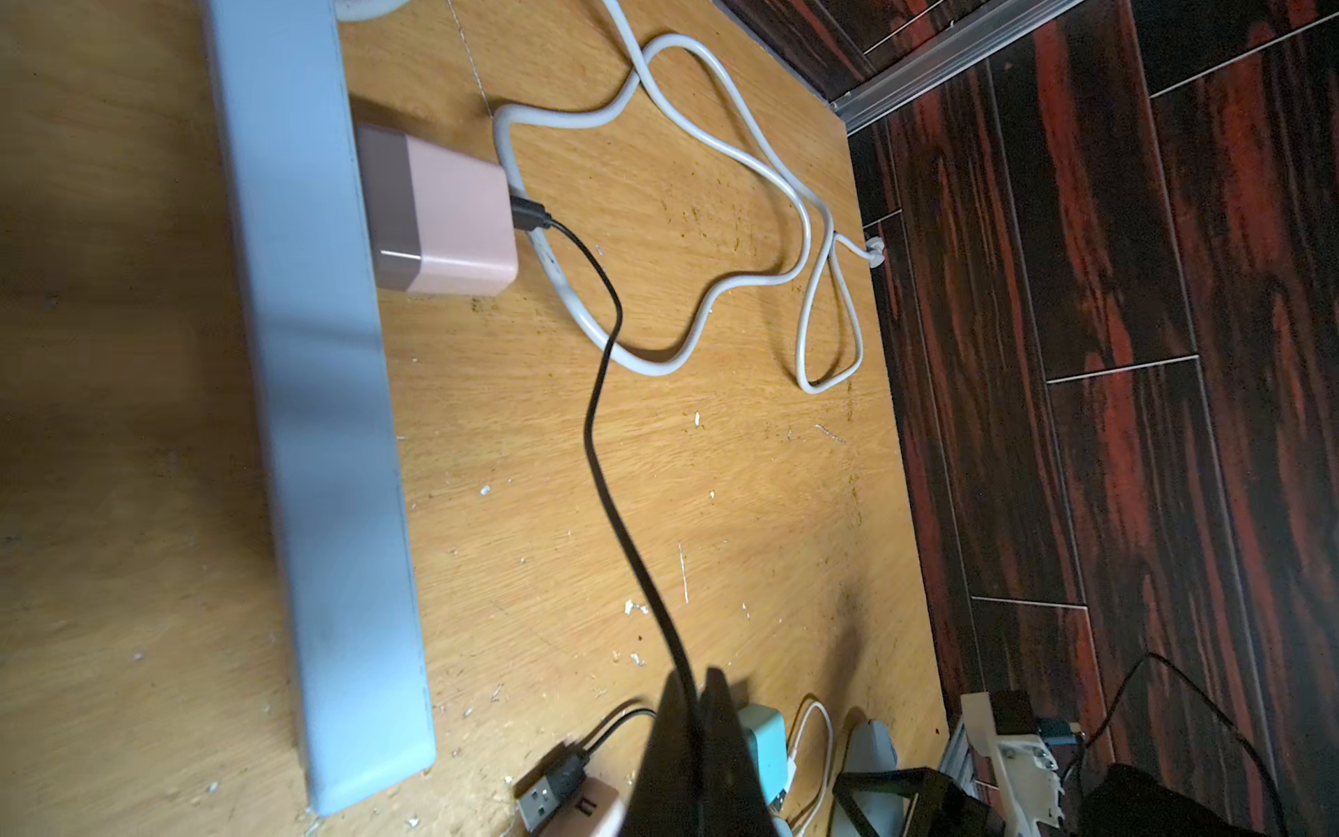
the pink charger width (real):
4.5 cm
the pink charger depth estimate:
14.7 cm
